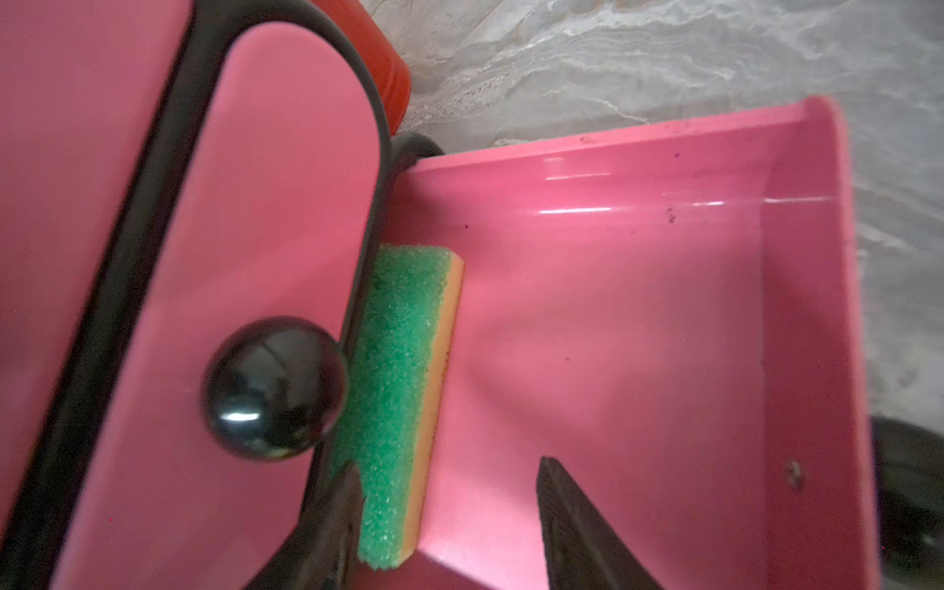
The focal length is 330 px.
Was the camera aimed too far left to have the black knob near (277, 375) centred?
no
If the two were slid sideways, each keeping its distance from the camera, until they overlapped in the picture, which of the sponge or the black knob would be partly hidden?
the sponge
Does the black knob fail to be nearer the lens than the sponge?
no
